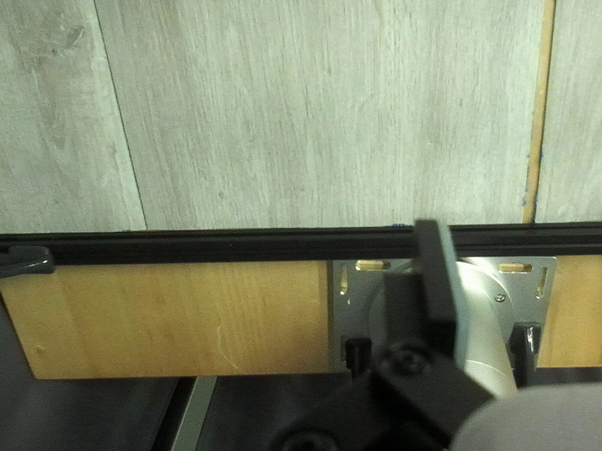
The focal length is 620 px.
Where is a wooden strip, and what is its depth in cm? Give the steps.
Location: (206, 318)
Endpoints: (13, 323), (327, 316)
Span in pixels = √((327 - 13)² + (323 - 316)²) = 314 px
True span ≈ 28.4 cm
Distance = focal length · true span / span in pixels = 620 · 28.4 / 314 = 56.1 cm
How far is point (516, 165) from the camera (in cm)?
47.8
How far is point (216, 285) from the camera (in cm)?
53.8
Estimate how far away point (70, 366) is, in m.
0.586
